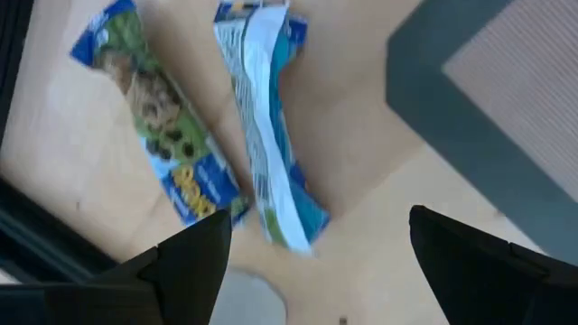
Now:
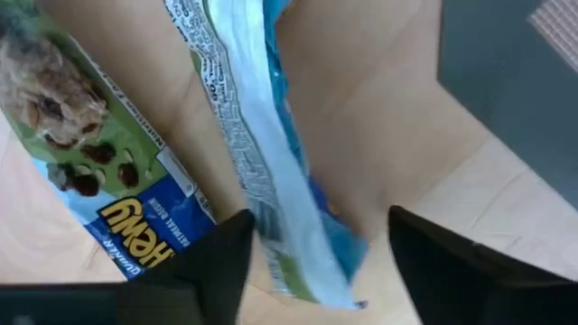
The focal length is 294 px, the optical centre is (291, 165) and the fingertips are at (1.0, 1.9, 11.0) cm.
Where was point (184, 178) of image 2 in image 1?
[220, 156]
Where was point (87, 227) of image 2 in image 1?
[161, 180]
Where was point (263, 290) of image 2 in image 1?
[254, 231]
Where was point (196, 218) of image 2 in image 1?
[225, 182]
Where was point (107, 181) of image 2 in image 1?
[175, 153]
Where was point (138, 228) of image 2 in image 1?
[190, 185]
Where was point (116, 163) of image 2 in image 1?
[182, 143]
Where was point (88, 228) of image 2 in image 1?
[163, 182]
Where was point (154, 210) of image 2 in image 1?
[201, 174]
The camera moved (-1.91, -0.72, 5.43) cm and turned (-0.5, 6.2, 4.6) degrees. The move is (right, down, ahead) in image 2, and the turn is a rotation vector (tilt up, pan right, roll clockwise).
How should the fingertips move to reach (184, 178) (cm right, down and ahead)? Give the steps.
Same point in image 1: (220, 156)
Lens distortion: small
Corrected for the turn = (220, 156) rotated by (0.5, -6.2, -4.6) degrees = (185, 160)
Parallax in y = 160 - 178 = -18 px
Pixels from centre = 160 - 165 = -5 px
Depth = (focal length * move down - pixels from centre * move ahead) / parallax = (294 * (-0.72) - (-5) * 5.43) / (-18) = (-211.68 - (-27.15)) / (-18) = -184.53 / (-18) = 10.3 cm
Right of the camera = (x - centre x) * depth / focal length = (184 - 291) * 10.3 / 294 = -3.7 cm
Down from the camera = (y - centre y) * depth / focal length = (178 - 165) * 10.3 / 294 = 0.5 cm
From the fingertips = (right, down, depth) - fingertips = (-3.7, 0.5, 10.3) - (1.0, 1.9, 11.0) = (-4.7, -1.4, -0.7) cm
Between the fingers? maybe
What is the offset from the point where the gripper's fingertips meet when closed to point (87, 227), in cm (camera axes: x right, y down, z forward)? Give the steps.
Same point in image 1: (161, 180)
Lens distortion: small
Corrected for the turn = (161, 180) rotated by (0.5, -6.2, -4.6) degrees = (123, 190)
Parallax in y = 190 - 227 = -37 px
Pixels from centre = 190 - 165 = 25 px
Depth = (focal length * move down - pixels from centre * move ahead) / parallax = (294 * (-0.72) - 25 * 5.43) / (-37) = (-211.68 - 135.75) / (-37) = -347.43 / (-37) = 9.4 cm
Right of the camera = (x - centre x) * depth / focal length = (87 - 291) * 9.4 / 294 = -6.5 cm
Down from the camera = (y - centre y) * depth / focal length = (227 - 165) * 9.4 / 294 = 2.0 cm
From the fingertips = (right, down, depth) - fingertips = (-6.5, 2.0, 9.4) - (1.0, 1.9, 11.0) = (-7.5, 0.1, -1.6) cm
Between the fingers? no
